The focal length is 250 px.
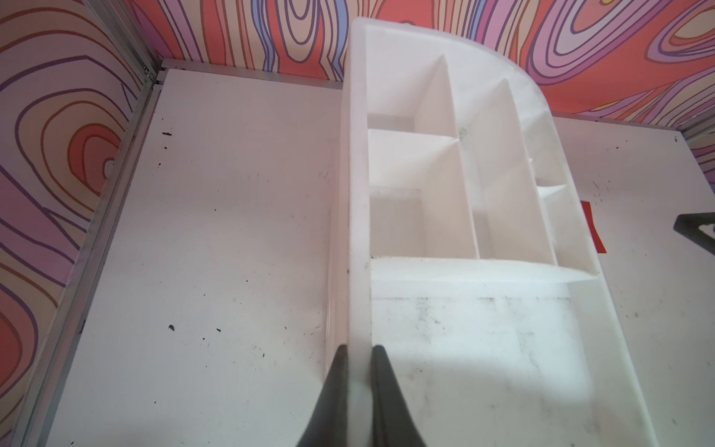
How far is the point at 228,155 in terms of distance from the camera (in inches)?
15.35

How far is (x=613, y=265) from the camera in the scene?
1.427ft

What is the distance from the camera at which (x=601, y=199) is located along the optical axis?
0.483 m

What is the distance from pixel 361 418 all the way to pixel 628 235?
62.8 centimetres

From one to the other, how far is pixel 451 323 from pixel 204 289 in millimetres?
307

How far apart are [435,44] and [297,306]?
303 millimetres

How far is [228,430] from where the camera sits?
10.91 inches

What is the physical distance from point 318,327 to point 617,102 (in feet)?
2.524

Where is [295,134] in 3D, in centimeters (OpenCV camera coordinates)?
(-10.8, -13.4, 42.1)

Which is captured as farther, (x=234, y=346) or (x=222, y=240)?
(x=222, y=240)

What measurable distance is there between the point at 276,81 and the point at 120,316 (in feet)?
1.319

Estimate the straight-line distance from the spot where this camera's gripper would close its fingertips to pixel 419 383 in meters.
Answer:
0.067

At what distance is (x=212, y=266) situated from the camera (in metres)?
0.332

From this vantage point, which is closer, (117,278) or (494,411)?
(494,411)

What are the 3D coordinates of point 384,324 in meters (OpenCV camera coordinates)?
(0.015, 0.057, 0.145)

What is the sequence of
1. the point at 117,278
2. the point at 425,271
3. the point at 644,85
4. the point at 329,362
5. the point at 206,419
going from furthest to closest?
the point at 644,85 → the point at 117,278 → the point at 206,419 → the point at 329,362 → the point at 425,271

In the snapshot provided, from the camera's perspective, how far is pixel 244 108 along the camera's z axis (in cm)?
42.4

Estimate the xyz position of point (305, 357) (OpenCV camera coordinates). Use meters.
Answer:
(-0.067, 0.162, 0.313)

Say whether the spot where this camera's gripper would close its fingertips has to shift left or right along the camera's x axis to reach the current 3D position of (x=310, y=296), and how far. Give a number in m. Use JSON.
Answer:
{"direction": "left", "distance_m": 0.066}

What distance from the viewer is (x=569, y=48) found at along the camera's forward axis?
454 mm

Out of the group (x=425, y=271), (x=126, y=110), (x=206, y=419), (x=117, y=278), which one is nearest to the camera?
(x=425, y=271)

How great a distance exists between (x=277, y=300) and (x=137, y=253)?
191 mm

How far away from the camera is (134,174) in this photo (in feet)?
1.172

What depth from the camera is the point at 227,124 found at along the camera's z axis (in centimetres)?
40.8

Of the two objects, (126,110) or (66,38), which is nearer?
(66,38)

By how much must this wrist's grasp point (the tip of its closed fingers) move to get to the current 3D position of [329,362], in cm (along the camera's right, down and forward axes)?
(-2.0, 4.0, 7.4)

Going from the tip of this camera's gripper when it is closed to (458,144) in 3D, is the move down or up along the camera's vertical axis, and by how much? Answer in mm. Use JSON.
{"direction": "up", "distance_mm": 92}
